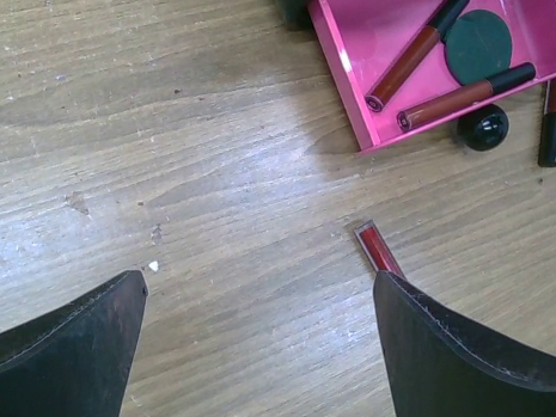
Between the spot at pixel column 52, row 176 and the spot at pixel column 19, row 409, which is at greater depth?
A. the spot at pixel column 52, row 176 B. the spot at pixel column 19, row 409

A

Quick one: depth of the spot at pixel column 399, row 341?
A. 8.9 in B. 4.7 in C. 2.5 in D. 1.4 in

B

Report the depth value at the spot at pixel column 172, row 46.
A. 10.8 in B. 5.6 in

A

